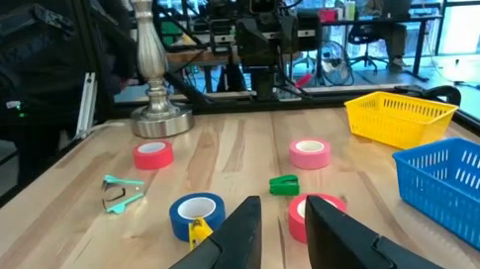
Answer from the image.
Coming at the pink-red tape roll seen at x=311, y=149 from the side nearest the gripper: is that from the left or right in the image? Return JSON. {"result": "left"}
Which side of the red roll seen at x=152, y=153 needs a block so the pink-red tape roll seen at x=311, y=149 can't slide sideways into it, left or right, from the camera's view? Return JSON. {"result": "right"}
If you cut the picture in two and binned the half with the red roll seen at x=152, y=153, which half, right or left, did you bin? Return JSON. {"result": "left"}
